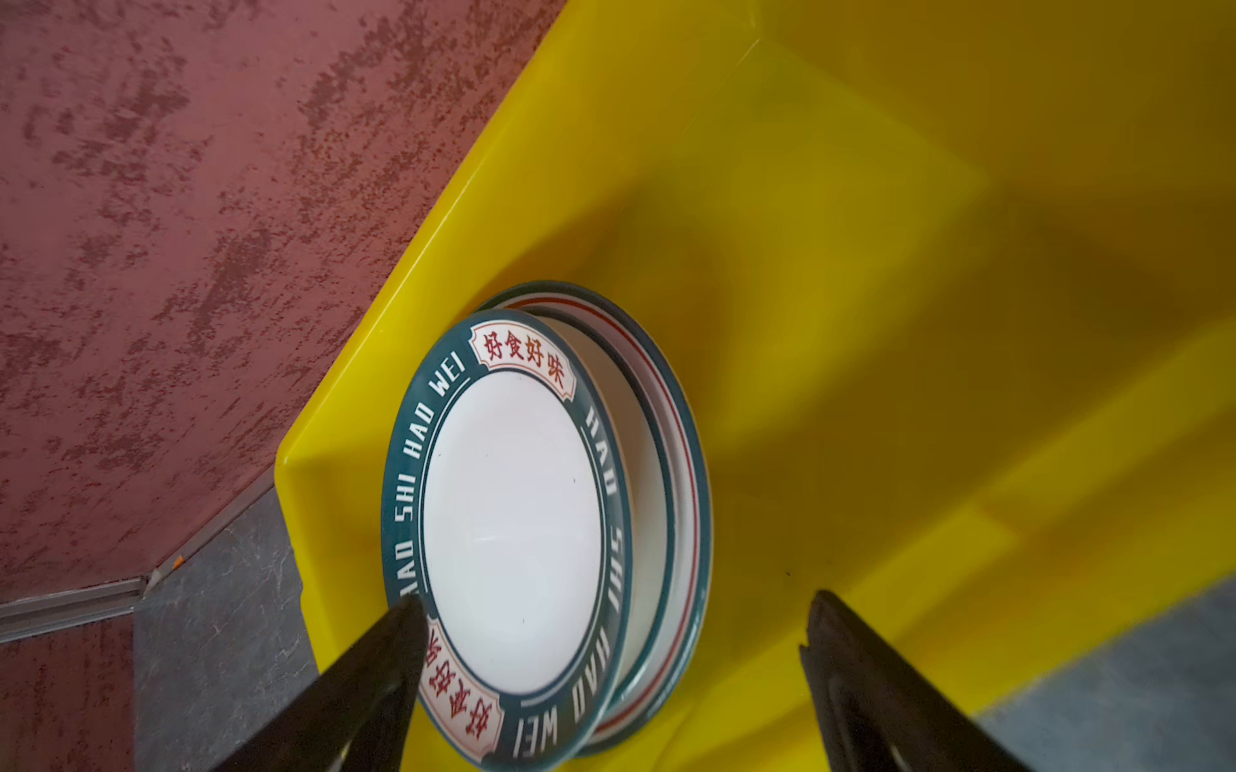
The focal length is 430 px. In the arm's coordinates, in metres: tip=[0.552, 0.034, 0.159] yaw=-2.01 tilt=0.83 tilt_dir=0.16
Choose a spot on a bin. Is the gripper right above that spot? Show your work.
Bin: pixel (898, 210)
Where the gripper would land: (704, 562)
Error right in the picture ≈ 0.074 m
Error up in the picture ≈ 0.135 m
Picture right, in the arm's axes = (cos(yaw), sin(yaw)) = (cos(-2.01), sin(-2.01)) = (-0.425, -0.905)
Picture up, in the arm's axes = (-sin(yaw), cos(yaw)) = (0.905, -0.425)
Move = error right × picture right + error up × picture up = 0.074 × (-0.425, -0.905) + 0.135 × (0.905, -0.425) = (0.091, -0.124) m
Goal = tip + move = (0.552, 0.034) + (0.091, -0.124) = (0.643, -0.090) m
Distance to move = √(0.091² + (-0.124)²) = 0.154 m
Lined up (within 0.02 m)? 0.154 ≥ 0.02, so no
